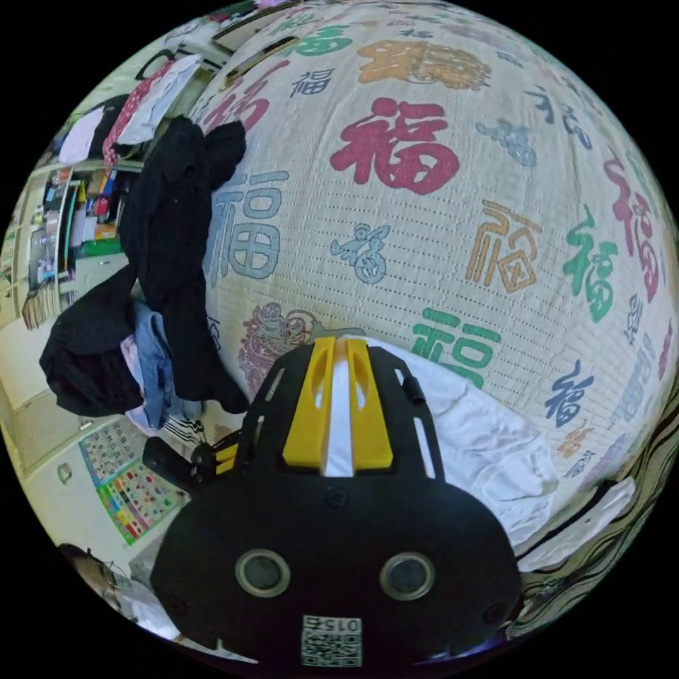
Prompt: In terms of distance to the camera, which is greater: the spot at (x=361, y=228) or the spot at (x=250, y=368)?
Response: the spot at (x=250, y=368)

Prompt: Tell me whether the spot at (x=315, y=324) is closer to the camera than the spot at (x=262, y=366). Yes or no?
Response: yes

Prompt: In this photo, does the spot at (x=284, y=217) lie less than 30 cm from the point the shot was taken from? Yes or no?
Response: yes

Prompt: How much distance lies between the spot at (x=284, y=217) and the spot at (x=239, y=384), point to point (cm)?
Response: about 23.4 cm

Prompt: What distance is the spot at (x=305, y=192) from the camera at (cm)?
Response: about 16.4 cm

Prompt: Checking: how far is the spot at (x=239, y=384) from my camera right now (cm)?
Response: about 27.7 cm

